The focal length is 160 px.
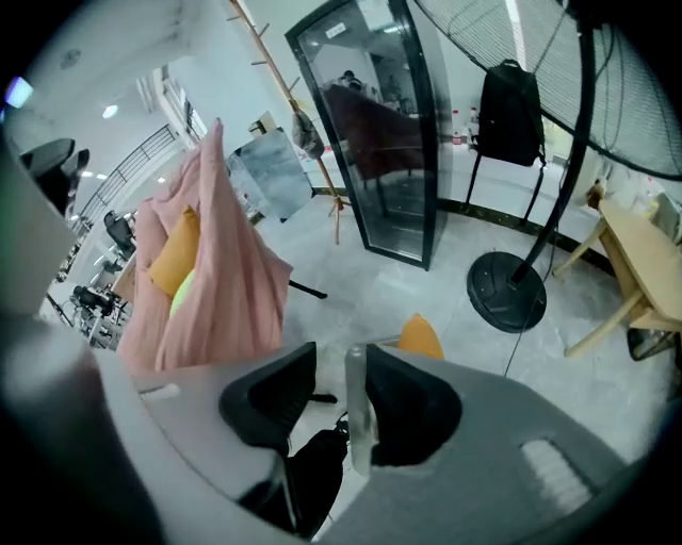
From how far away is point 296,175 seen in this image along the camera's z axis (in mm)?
1478

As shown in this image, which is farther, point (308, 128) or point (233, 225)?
point (308, 128)

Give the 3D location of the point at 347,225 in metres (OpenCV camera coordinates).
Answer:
(0.049, -0.313, 1.185)

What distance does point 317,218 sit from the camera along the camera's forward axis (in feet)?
4.581

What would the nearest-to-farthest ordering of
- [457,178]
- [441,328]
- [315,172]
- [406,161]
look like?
[406,161]
[441,328]
[457,178]
[315,172]

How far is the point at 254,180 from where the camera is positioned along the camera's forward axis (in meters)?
1.208

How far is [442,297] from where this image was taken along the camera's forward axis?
2.100ft

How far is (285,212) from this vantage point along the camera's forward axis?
1553mm

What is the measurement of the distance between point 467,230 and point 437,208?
0.504 metres

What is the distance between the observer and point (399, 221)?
637mm

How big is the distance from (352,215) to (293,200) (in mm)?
723

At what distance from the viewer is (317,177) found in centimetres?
150.8

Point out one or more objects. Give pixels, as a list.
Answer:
- pale clear strip (357, 410)

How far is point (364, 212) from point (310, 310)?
570 millimetres

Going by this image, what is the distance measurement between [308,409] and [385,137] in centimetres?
101.6

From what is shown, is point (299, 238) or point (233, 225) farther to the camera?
point (299, 238)

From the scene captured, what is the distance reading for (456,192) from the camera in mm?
790

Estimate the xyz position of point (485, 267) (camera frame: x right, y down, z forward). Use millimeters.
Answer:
(665, 5, 598)
